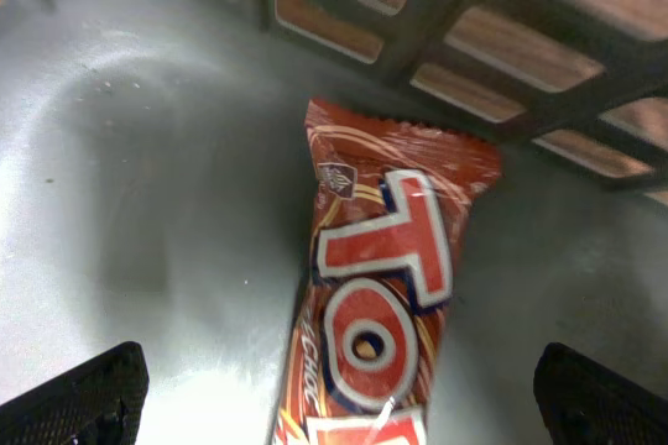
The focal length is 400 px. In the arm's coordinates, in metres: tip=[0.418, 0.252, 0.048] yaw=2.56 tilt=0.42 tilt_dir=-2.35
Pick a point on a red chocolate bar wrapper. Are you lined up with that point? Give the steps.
Red chocolate bar wrapper: at (377, 278)
Going straight down, the gripper lands at: (334, 356)
Offset right in the picture ≈ 0.010 m
Offset up in the picture ≈ 0.020 m
Picture right, in the arm's axes = (cos(yaw), sin(yaw)) = (cos(2.56), sin(2.56)) = (-0.836, 0.549)
Picture up, in the arm's axes = (-sin(yaw), cos(yaw)) = (-0.549, -0.836)
Move = offset right × picture right + offset up × picture up = 0.010 × (-0.836, 0.549) + 0.020 × (-0.549, -0.836) = (-0.019, -0.011) m
Target = tip + move = (0.418, 0.252) + (-0.019, -0.011) = (0.399, 0.241) m
Distance to move = √((-0.019)² + (-0.011)²) = 0.022 m
Lined up (within 0.02 m)? 0.022 ≥ 0.02, so no
